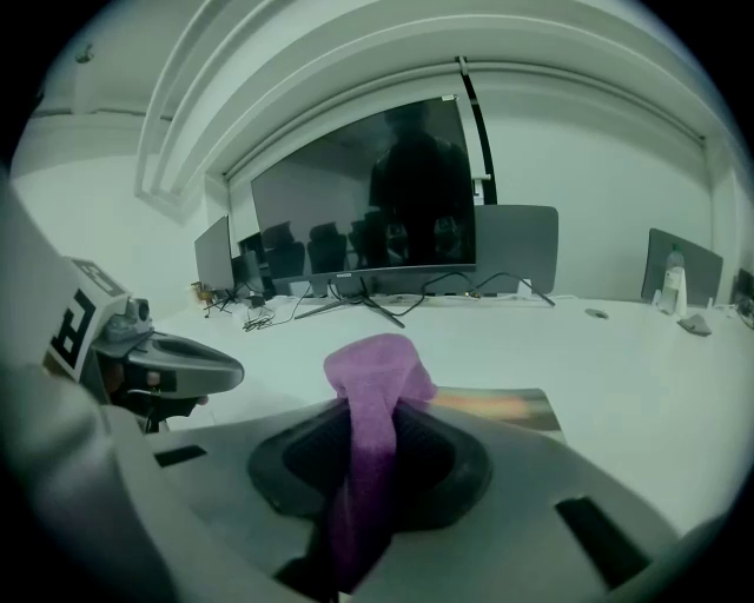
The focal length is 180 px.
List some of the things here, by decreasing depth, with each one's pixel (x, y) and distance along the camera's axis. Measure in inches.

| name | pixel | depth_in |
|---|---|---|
| black cable | [262, 323] | 19.5 |
| gray desk divider panel | [522, 240] | 14.4 |
| large black monitor | [391, 190] | 12.7 |

